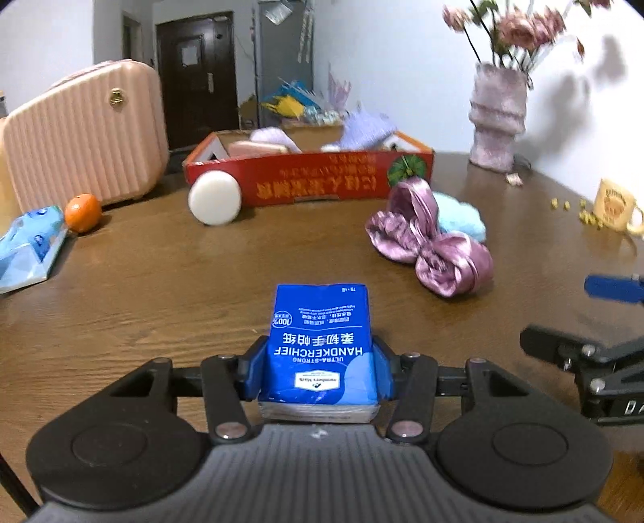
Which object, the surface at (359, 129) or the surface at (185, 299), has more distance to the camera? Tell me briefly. The surface at (359, 129) is farther.
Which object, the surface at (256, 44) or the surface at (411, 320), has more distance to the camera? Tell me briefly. The surface at (256, 44) is farther.
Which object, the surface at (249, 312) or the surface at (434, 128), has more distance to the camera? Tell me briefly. The surface at (434, 128) is farther.
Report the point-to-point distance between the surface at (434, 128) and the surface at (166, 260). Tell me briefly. Close to 46.0 inches.
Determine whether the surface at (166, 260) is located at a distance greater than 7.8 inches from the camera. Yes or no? yes
